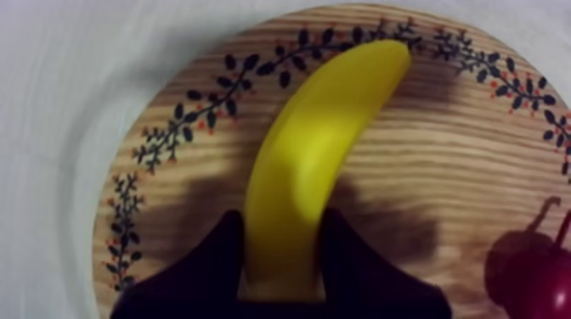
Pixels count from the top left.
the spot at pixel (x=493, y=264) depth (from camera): 14.7 centimeters
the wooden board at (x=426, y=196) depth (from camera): 14.9 centimeters
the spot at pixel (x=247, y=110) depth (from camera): 14.5 centimeters
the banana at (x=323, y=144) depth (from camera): 12.1 centimeters
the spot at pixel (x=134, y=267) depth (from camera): 15.3 centimeters
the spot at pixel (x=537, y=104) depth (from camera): 13.4 centimeters
